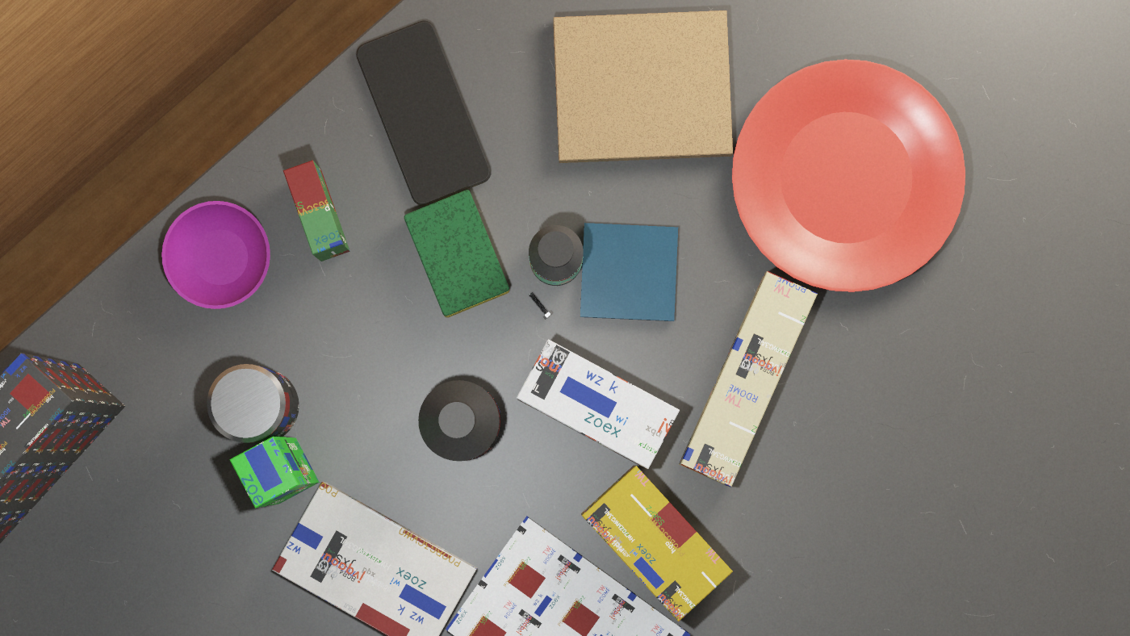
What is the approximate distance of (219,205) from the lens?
2.262 meters

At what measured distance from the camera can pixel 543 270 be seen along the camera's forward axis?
7.210 ft

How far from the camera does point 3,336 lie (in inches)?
116.78

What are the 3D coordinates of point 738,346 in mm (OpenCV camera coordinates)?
(152, 25, 2248)

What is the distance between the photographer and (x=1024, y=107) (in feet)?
7.541

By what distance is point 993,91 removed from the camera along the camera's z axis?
90.52 inches

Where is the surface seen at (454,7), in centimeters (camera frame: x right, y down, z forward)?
(-9.8, -27.7, 230.2)

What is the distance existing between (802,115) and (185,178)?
94.5 centimetres

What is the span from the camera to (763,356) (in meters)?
2.248

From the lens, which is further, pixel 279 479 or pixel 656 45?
pixel 656 45

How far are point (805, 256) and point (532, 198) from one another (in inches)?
9.73

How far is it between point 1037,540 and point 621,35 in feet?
1.895

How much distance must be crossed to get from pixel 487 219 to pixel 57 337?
1.294 ft

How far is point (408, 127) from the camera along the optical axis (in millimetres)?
2288

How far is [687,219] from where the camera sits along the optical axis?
229.2cm

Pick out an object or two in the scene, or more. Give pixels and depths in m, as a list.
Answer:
- box (316, 211): 2.209 m
- sponge (457, 253): 2.259 m

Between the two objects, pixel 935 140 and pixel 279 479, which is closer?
pixel 279 479
